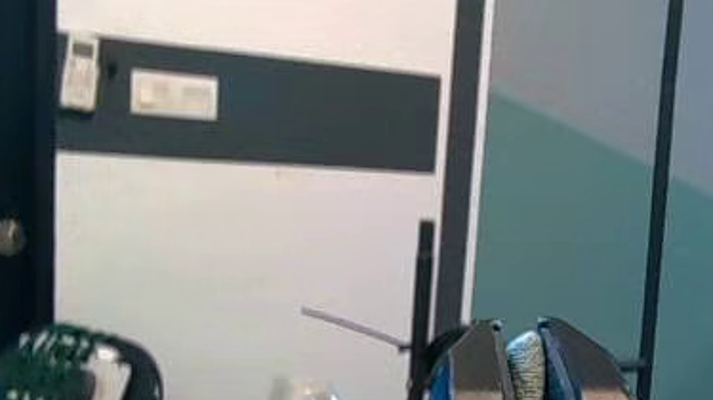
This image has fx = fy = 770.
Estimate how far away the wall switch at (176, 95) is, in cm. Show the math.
Actual size ~ 15.0 cm
Edge pixels: (131, 91), (216, 99)
Apparent size = sqrt((216 - 131)**2 + (99 - 91)**2) = 85 px
Depth = focal length * actual size / apparent size = 770 * 15.0 / 85 = 135.9 cm
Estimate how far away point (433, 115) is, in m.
1.61
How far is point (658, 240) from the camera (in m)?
0.86
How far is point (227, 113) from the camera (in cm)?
146.0
